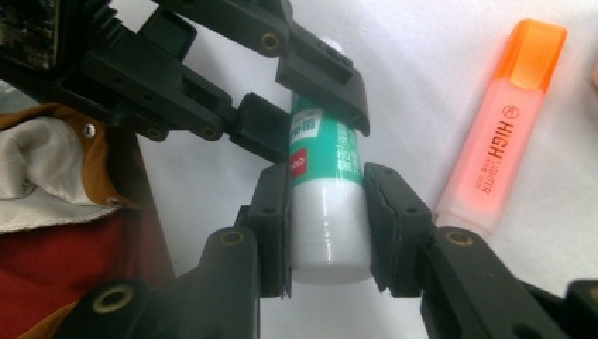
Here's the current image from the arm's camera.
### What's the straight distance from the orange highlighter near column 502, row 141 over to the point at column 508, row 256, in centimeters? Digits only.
5.2

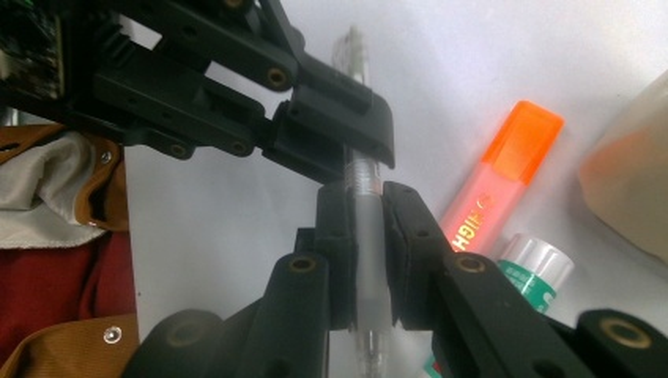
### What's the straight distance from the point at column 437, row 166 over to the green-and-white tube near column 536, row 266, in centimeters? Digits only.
6.5

